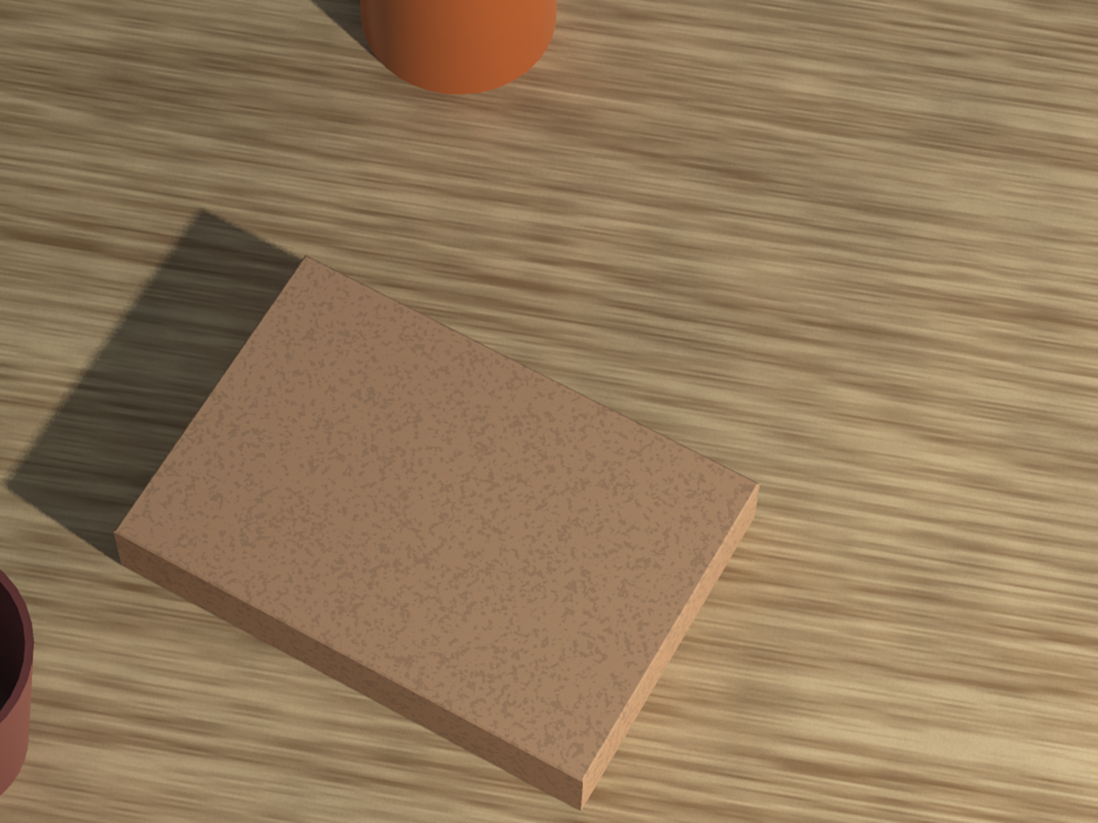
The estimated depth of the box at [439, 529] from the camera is 115.4 centimeters.
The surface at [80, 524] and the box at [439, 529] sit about 13.8 centimeters from each other.
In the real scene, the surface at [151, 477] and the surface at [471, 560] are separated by 12.1 centimeters, point to point.
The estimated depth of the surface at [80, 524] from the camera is 118.6 centimeters.
